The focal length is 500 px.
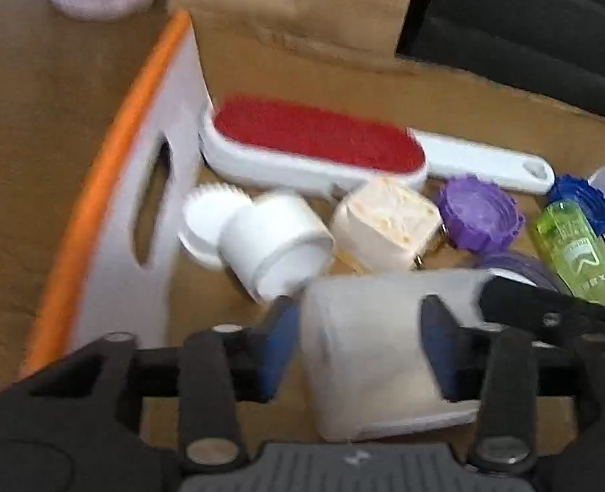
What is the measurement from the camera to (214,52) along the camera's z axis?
263 mm

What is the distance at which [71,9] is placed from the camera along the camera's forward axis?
0.352 m

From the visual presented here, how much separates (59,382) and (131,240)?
0.095 metres

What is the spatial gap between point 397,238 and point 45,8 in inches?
14.18

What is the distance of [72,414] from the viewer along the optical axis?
6.9 cm

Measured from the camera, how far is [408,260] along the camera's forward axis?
0.731 ft

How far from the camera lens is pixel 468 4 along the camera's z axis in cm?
34.3

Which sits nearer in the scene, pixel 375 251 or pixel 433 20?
pixel 375 251

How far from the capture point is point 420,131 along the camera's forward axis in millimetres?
301

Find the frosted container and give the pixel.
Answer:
(383, 360)

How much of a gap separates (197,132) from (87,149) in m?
0.068

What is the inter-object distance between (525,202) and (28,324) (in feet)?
0.989

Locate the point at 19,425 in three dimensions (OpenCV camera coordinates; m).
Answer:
(-0.044, 0.029, 0.064)

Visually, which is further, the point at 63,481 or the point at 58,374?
the point at 58,374

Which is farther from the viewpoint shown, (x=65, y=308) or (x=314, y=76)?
(x=314, y=76)

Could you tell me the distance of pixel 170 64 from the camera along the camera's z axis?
217mm

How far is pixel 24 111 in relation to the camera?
10.58 inches

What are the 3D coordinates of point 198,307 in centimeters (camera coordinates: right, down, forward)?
(-4.6, 2.7, 21.4)
